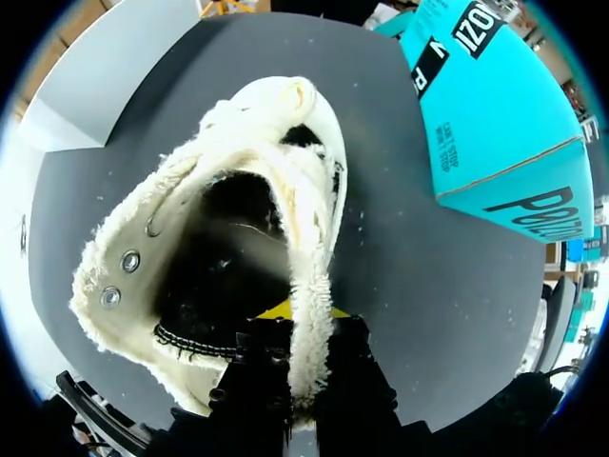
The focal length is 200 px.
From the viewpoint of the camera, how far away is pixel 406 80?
17.9cm

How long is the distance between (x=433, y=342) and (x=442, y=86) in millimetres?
252

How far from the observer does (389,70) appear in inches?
7.04

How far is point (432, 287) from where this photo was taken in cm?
14.9

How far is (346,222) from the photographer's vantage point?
149mm

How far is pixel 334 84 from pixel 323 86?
13 mm

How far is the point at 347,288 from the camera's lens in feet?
0.468

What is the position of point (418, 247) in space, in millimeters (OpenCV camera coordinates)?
(98, 19, 152)

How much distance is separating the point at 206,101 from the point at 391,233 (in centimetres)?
21.0

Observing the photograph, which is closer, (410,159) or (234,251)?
(234,251)

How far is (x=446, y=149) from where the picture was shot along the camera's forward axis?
0.135m

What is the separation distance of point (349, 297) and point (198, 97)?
0.232 metres

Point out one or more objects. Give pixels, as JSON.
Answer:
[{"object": "shoe", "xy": [238, 190]}, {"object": "teal shoebox", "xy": [495, 106]}]

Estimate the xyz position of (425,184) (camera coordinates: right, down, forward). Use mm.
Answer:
(114, -38, 160)

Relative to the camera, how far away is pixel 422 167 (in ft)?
0.532

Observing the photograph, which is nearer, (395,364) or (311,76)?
(395,364)

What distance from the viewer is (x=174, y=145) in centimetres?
14.5
